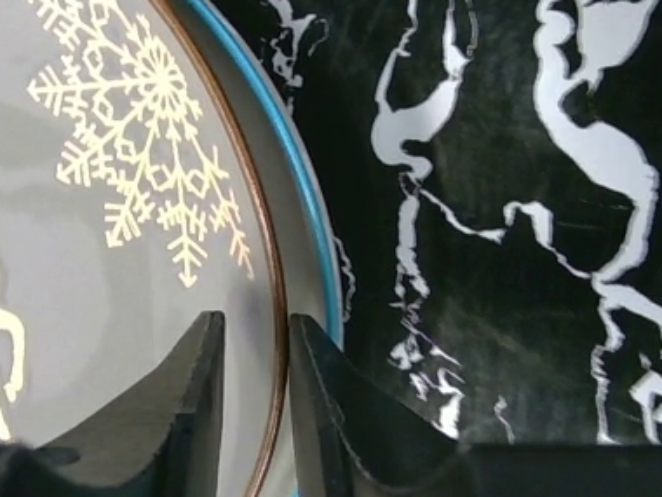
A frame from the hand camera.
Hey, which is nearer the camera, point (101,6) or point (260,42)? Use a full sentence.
Between point (101,6) and point (260,42), the one that comes first in depth is point (101,6).

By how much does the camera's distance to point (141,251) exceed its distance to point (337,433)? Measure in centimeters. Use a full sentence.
The offset in depth of point (141,251) relative to point (337,433) is 8.4 cm.

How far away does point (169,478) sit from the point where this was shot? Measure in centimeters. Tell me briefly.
Along the camera's viewing axis, point (169,478) is 6.3 cm out.

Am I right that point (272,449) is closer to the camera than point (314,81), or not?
yes

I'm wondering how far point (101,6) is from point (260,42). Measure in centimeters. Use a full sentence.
The vector from point (260,42) to point (101,6) has a length of 4.8 cm.

